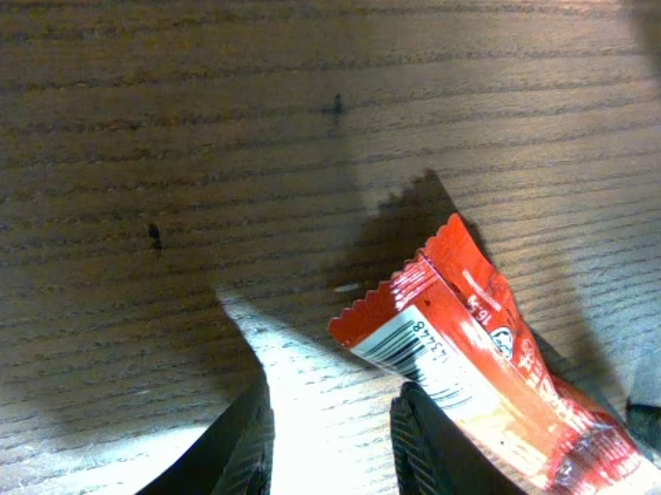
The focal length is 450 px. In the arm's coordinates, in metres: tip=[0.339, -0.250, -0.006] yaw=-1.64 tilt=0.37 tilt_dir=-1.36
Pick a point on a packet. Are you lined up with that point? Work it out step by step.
Packet: at (437, 327)
Where the gripper would land: (316, 392)
Gap right in the picture ≈ 0.020 m
Gap up in the picture ≈ 0.020 m
Picture right, in the arm's axes = (cos(yaw), sin(yaw)) = (cos(-1.64), sin(-1.64)) = (-0.069, -0.998)
Picture up, in the arm's axes = (-sin(yaw), cos(yaw)) = (0.998, -0.069)
Move = gap right × picture right + gap up × picture up = 0.020 × (-0.069, -0.998) + 0.020 × (0.998, -0.069) = (0.019, -0.021) m
Goal = tip + move = (0.339, -0.250) + (0.019, -0.021) = (0.358, -0.271) m
Length of the move = √(0.019² + (-0.021)²) = 0.028 m
Lined up (within 0.02 m)? 0.028 ≥ 0.02, so no
